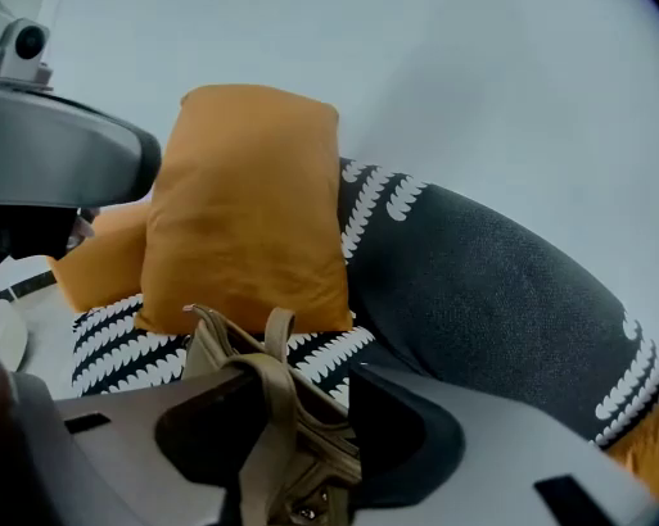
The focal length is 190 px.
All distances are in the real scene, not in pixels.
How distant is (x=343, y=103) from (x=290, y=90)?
0.242 m

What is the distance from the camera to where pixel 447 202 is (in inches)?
12.71

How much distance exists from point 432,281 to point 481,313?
0.336 feet

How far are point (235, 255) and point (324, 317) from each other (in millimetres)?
197

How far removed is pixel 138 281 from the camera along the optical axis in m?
0.298

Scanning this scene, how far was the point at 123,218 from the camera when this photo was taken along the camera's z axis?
0.867 ft

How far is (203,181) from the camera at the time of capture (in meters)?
0.253

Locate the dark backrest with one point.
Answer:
(493, 312)

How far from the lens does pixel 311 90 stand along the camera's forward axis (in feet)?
1.551

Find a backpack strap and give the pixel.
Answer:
(276, 440)

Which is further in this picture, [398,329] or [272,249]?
[398,329]

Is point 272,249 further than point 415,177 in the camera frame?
No

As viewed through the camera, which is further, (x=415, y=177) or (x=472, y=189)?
(x=415, y=177)

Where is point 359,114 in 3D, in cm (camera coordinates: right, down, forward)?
(8.2, -36.8, 42.0)

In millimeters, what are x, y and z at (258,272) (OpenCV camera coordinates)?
(-111, 15, 292)

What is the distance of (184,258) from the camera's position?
0.823ft

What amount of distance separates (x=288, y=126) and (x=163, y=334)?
44.6cm

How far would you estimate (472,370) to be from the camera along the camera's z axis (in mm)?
295

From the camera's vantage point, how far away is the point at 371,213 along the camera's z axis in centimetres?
39.9
